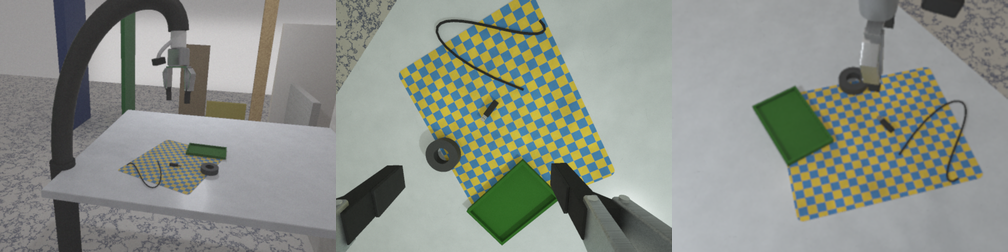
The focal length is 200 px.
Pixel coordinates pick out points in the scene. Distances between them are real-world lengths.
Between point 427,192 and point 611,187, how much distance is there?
0.374m

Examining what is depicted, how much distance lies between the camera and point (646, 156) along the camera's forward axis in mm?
355

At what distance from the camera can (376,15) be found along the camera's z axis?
1044 millimetres

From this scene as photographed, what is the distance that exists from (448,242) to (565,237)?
257 millimetres

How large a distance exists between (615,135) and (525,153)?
165mm

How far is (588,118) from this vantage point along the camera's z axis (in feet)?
1.160

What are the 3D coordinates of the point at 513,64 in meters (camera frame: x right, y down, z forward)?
(0.017, -0.110, 0.352)

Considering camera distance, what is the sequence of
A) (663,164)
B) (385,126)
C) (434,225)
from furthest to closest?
(434,225) > (385,126) > (663,164)

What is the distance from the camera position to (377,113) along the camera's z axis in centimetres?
40.2

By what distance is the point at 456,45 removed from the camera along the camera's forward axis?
1.173 feet

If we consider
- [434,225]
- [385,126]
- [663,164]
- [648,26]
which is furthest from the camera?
[434,225]

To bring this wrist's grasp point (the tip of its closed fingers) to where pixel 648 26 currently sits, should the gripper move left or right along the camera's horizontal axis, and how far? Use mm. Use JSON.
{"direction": "right", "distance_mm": 253}

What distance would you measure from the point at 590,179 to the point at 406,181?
1.242 feet

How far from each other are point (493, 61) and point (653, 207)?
1.331 ft

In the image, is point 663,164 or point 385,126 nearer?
point 663,164

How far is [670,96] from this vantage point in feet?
1.089

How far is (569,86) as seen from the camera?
347 millimetres

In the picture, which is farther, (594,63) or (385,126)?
(385,126)

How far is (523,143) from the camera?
0.376 m

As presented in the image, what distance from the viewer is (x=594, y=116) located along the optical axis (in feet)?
1.157

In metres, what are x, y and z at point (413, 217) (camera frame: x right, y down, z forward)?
(-0.202, 0.205, 0.438)

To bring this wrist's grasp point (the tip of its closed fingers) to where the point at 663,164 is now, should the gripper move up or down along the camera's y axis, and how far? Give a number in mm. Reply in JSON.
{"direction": "down", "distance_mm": 34}

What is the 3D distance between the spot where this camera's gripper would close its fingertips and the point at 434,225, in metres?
0.374

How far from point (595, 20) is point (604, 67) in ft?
0.258

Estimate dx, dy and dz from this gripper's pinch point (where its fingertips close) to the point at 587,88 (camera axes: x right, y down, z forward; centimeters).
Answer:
(16.6, -10.1, 20.6)

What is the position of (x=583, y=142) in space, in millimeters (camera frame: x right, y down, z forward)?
(147, 30, 362)
